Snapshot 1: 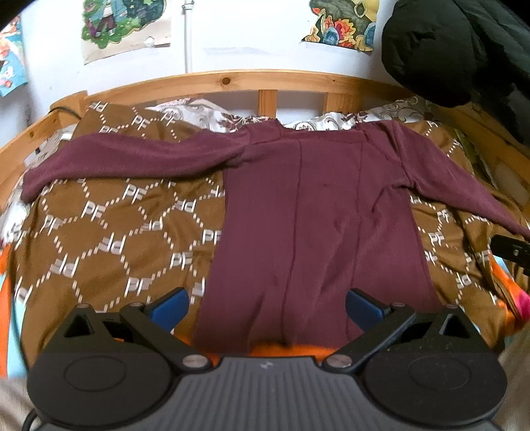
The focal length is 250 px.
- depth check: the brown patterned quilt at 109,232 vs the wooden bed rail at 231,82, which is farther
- The wooden bed rail
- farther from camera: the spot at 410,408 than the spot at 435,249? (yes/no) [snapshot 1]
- No
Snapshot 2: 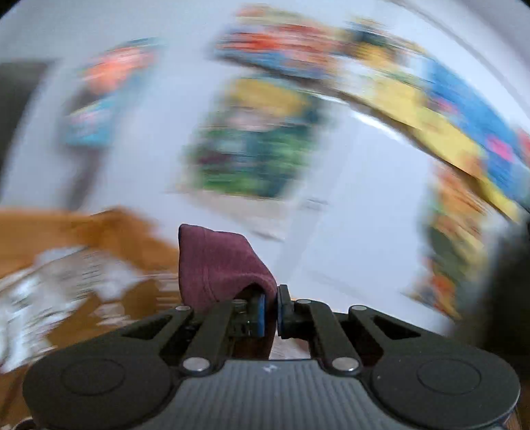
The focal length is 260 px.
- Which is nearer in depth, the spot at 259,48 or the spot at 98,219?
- The spot at 98,219
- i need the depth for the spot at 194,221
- 53.6 cm
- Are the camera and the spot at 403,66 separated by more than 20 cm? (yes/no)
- Yes
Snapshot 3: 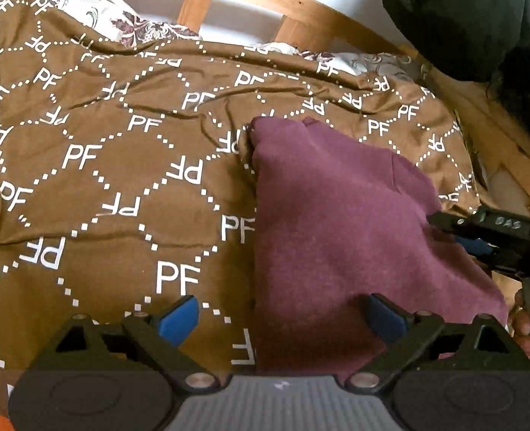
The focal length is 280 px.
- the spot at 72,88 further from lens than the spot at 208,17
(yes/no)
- No
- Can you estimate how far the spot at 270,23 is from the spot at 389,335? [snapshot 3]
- 55.2 cm
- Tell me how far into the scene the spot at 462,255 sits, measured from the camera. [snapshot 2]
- 54.2 cm
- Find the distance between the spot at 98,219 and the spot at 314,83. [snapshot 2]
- 56.2 cm
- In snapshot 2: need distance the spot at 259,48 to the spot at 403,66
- 40.9 cm
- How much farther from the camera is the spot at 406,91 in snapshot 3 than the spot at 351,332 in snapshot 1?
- 11.6 cm
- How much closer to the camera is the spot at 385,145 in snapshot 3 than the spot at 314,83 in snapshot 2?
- 19.7 cm
